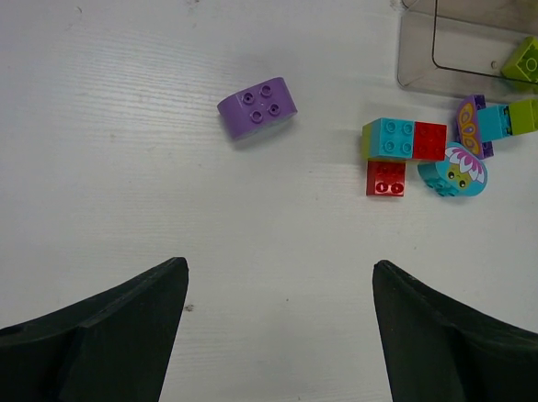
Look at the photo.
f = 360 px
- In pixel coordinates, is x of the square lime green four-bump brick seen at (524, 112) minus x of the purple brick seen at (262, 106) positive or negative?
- positive
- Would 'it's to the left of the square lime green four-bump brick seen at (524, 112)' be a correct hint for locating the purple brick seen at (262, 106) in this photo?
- yes
